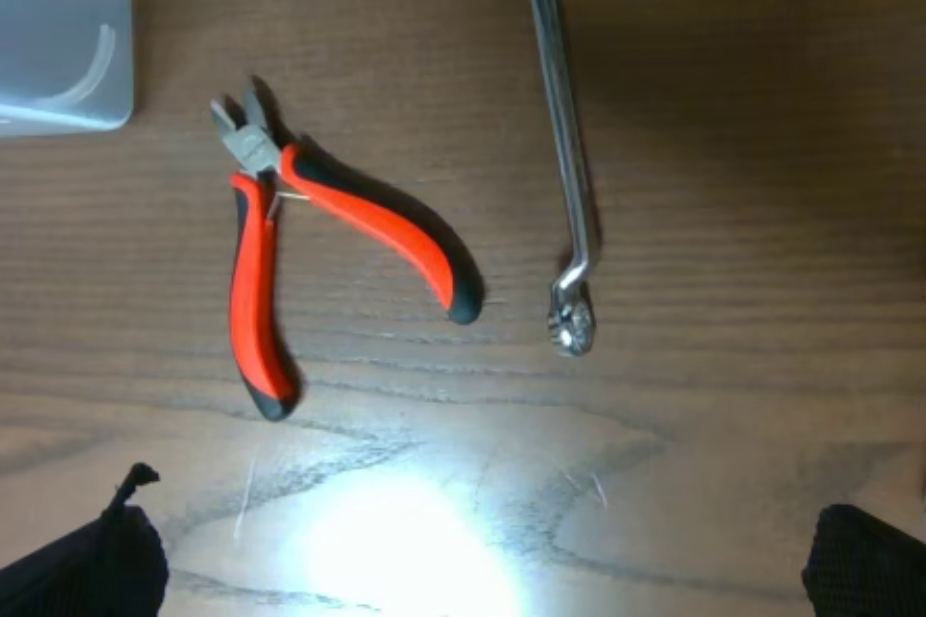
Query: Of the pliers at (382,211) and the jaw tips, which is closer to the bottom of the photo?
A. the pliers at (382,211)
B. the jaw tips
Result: B
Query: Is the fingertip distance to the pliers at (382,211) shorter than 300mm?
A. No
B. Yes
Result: B
